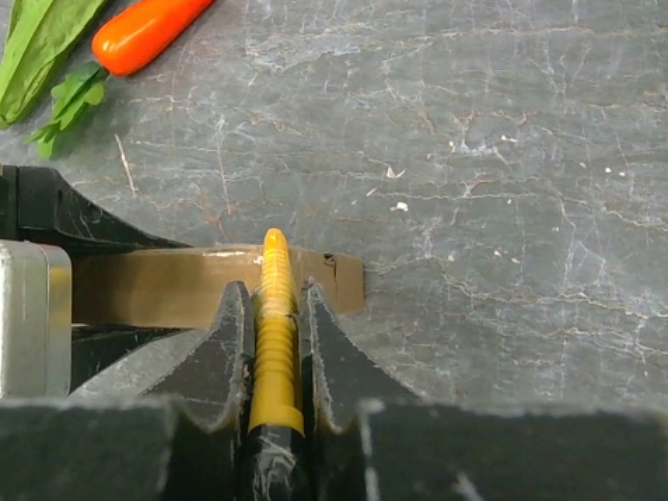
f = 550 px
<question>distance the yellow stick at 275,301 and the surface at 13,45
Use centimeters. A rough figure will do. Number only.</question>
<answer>46</answer>
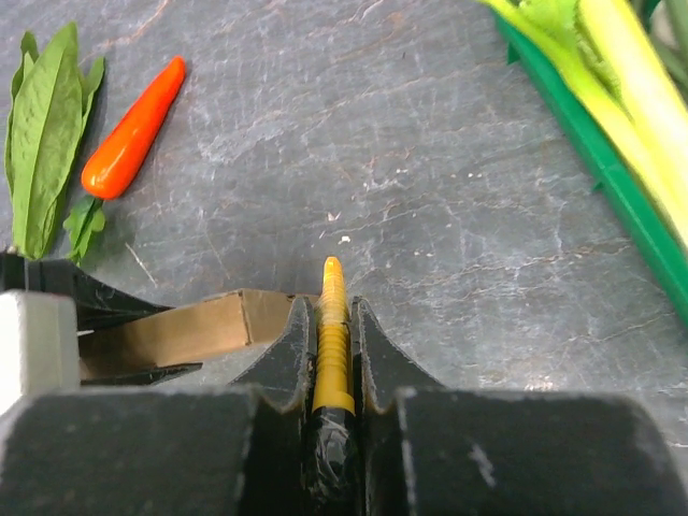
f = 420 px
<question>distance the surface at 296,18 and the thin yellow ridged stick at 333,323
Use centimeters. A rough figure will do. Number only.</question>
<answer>41</answer>
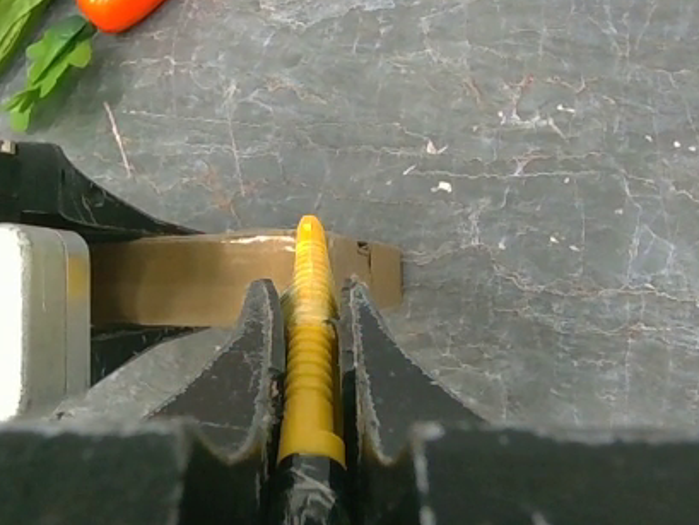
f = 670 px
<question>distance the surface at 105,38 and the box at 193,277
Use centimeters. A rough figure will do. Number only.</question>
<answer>32</answer>
